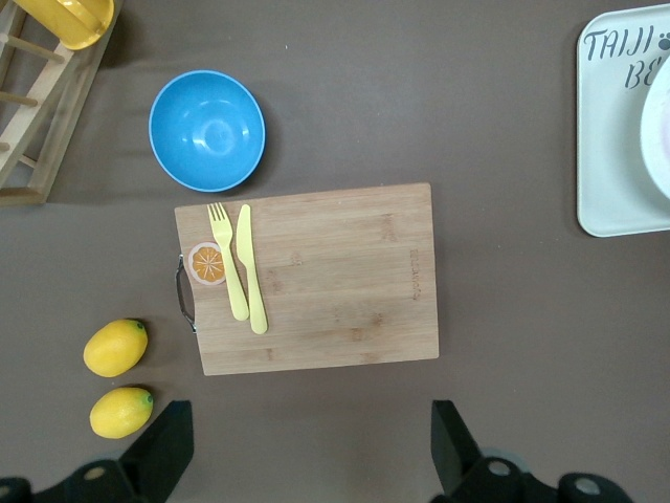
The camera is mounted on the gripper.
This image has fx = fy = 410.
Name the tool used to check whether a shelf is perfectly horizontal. A spirit level
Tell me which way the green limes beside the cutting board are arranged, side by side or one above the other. They're yellow lemons, one above the other.
Estimate the camera's range to pixel 651,373. That's 22.2 inches.
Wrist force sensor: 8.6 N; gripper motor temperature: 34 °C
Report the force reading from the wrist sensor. 8.6 N
depth of the cutting board at 315,275 21.1 inches from the camera.
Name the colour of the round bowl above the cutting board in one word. Blue
Need the farther of pixel 453,441 and pixel 61,465 from the camera. Pixel 61,465.
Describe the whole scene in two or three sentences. A wooden cutting board with a yellow fork and knife lies on a grey surface, with a blue bowl above it and two lemons to its lower left. A wooden rack with a yellow mug is at the upper left, and a pale tray with a white dish is at the right edge. Two black gripper fingers reach in from the bottom.
